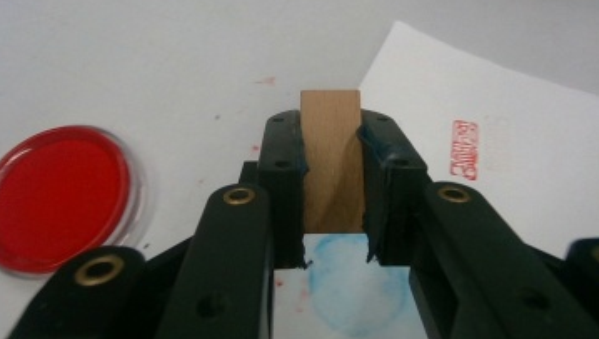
Question: When you look at this picture and think about how far things are from the camera, which would you say is nearer, the small wooden stamp block at (331,161) or the point at (152,30)? Reply in plain English.
Answer: The small wooden stamp block at (331,161) is nearer the lens.

Question: Kindly provide the distance between the point at (39,197) and the point at (538,186). Give it in cm. Reply in plain English.
Answer: Roughly 25.0cm in a straight line.

Question: How far from the camera would you say the point at (39,197) is? Give it in cm. Reply in plain English.
Answer: The depth is 18.1cm.

Question: What is the depth value of the white paper sheet at (541,166)? Give it in cm. Reply in plain English.
Answer: Around 18.2cm.

Question: Does the point at (251,326) or the point at (214,52) sit farther from the camera? Reply in plain English.
Answer: The point at (214,52) is farther.

